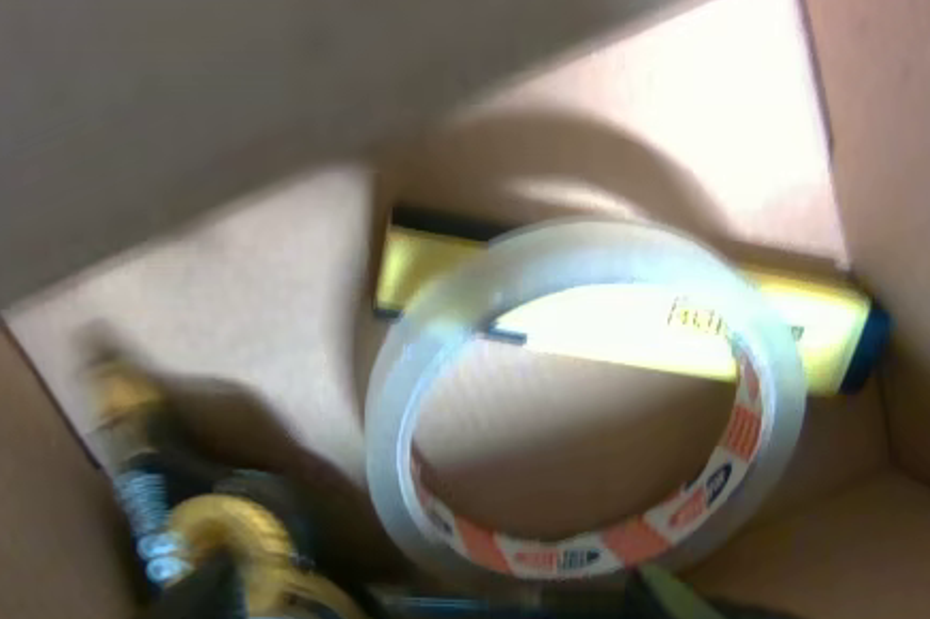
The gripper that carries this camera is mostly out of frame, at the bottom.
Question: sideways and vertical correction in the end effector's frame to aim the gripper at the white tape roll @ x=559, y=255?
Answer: right by 0.025 meters; up by 0.033 meters

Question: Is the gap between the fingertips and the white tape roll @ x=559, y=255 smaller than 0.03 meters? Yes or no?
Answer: no

